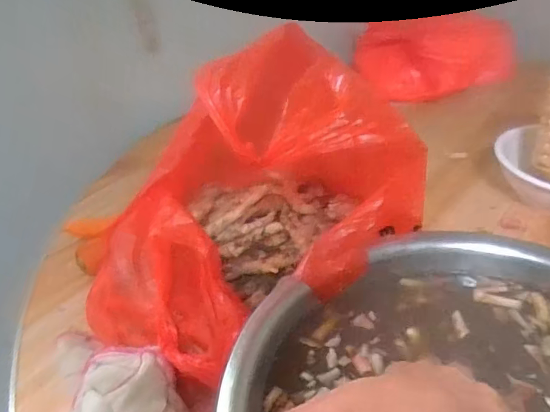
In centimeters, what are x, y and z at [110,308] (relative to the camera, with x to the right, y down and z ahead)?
(-17.2, 10.7, 48.8)

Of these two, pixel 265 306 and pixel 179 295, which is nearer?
pixel 265 306

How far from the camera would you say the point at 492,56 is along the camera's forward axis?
92.3 cm

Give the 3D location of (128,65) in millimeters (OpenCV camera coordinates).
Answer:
(-276, -263, 875)

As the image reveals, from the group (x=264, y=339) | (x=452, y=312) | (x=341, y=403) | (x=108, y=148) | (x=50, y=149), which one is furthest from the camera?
(x=108, y=148)

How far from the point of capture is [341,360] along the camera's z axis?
0.390 metres

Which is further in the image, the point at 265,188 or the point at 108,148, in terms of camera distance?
the point at 108,148

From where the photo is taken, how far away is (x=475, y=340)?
0.402 metres

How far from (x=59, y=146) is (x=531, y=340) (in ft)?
2.253

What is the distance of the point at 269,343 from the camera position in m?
0.385

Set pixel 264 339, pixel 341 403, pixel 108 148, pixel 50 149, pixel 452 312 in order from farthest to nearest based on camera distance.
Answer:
pixel 108 148
pixel 50 149
pixel 452 312
pixel 264 339
pixel 341 403

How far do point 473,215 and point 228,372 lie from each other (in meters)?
0.455

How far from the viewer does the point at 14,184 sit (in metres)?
0.652

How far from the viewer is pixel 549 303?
42.9 centimetres

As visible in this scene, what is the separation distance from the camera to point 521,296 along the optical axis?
1.425 feet

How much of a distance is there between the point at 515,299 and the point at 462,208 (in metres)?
0.261

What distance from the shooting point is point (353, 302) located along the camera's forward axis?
43.8 centimetres

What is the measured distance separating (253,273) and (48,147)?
0.415 meters

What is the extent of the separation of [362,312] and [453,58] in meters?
0.672

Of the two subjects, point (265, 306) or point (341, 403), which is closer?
point (341, 403)

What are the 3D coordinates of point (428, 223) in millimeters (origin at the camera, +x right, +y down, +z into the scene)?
(206, 24, 647)

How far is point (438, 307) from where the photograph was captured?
0.433 meters

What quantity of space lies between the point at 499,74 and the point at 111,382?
89.5cm
